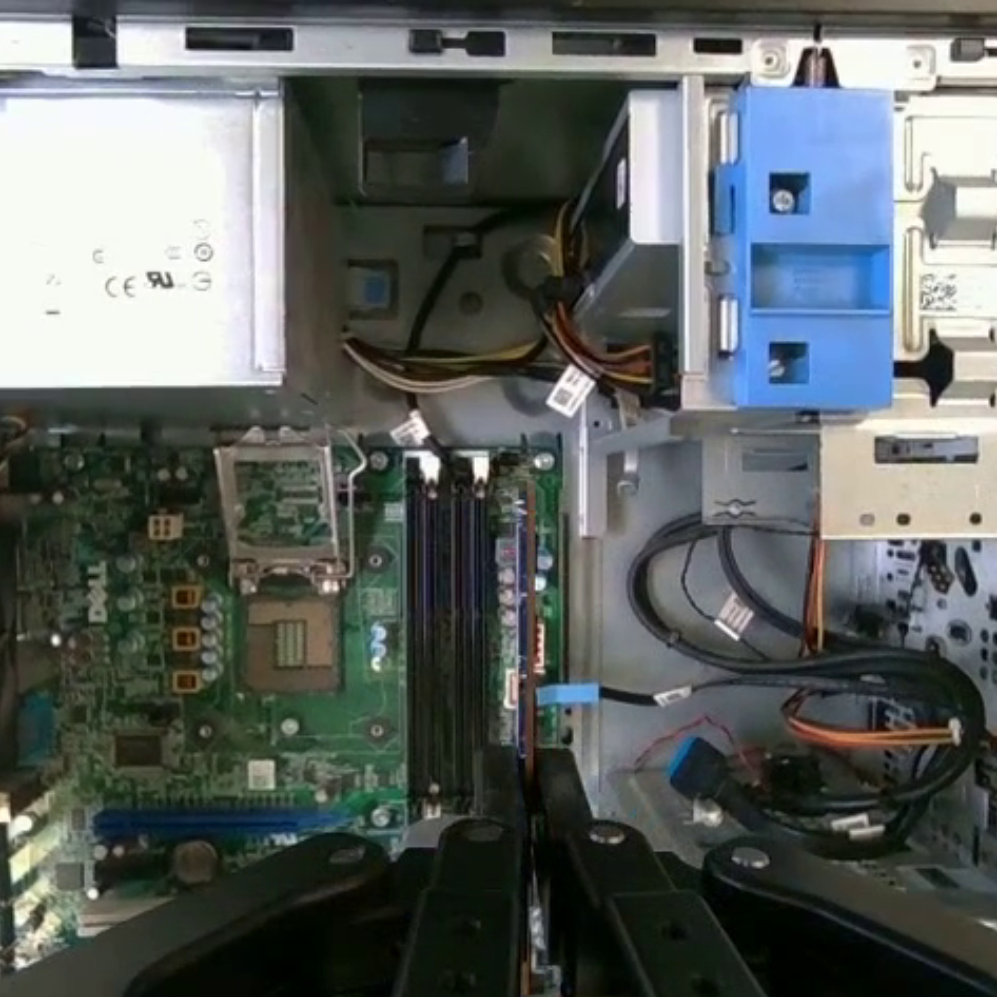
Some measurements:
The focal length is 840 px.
**is the blue drive bracket less than 3.3 cm across
(yes/no)**
no

**what's the camera-frame offset from the blue drive bracket at (802, 205) to the motherboard at (291, 633) (left/right, up/down, forward/back)?**
left 16.3 cm, down 13.1 cm, forward 14.8 cm

